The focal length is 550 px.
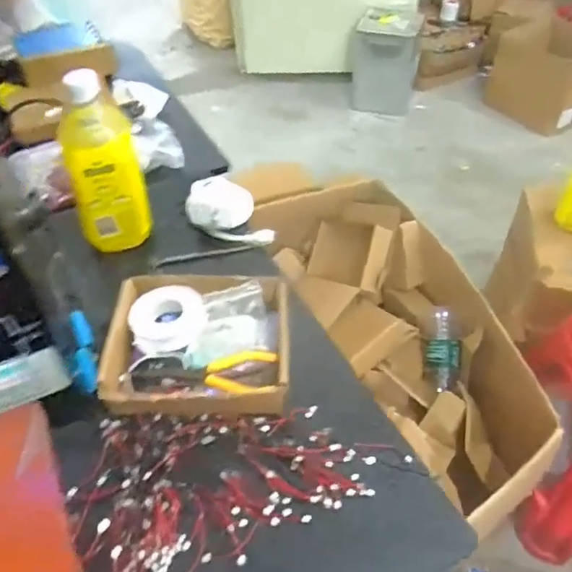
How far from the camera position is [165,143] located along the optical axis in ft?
2.802

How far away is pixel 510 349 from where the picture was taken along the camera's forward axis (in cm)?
95.6

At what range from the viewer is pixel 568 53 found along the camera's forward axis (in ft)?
6.460

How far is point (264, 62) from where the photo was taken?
2.289 m

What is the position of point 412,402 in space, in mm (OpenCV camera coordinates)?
(234, 217, 1029)

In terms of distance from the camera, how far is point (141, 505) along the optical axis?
45.8 cm

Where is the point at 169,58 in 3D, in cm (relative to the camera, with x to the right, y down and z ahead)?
(-51.3, -99.9, 243.5)

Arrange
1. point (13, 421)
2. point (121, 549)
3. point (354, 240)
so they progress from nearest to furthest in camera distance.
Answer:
point (13, 421) < point (121, 549) < point (354, 240)

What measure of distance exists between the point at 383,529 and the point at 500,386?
620mm

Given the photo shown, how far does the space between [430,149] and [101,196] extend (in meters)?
1.655

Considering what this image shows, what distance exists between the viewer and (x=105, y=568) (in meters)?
0.424

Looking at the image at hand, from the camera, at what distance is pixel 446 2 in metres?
2.238

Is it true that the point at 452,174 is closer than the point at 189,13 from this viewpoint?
Yes

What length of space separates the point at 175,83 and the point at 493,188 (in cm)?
135.5

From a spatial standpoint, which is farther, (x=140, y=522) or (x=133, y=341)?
(x=133, y=341)

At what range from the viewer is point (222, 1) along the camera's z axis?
222.6 centimetres

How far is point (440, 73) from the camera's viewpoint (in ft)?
6.972

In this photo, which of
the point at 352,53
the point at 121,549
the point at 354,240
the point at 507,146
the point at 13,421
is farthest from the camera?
the point at 352,53

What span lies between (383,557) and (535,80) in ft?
6.812

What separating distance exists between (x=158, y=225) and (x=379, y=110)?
167.3cm

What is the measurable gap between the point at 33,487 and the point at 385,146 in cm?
195.9

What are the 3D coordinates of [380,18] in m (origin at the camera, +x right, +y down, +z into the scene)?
(0.343, -0.972, 2.012)

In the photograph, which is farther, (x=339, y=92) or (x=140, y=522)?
(x=339, y=92)
